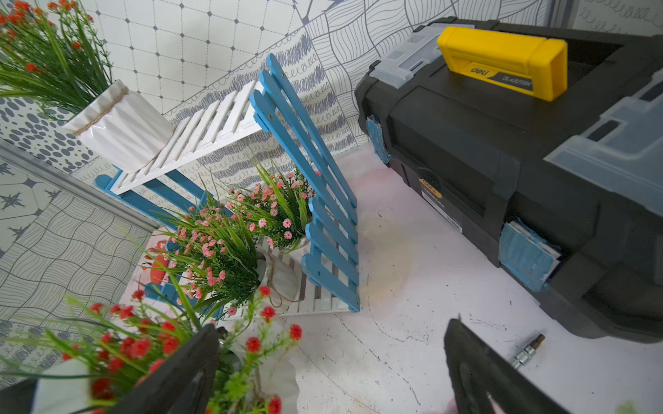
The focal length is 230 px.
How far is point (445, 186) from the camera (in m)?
0.290
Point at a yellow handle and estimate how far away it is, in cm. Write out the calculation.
Location: (502, 57)
Endpoints: (443, 56), (567, 72)
Size in the image = √((567 - 443)² + (72 - 56)²) = 125 px
Physical size ≈ 11.9 cm
Distance from the camera = focal length × physical size / size in the image = 230 × 11.9 / 125 = 21.9 cm
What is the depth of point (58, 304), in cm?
60.1
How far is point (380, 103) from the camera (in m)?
0.342
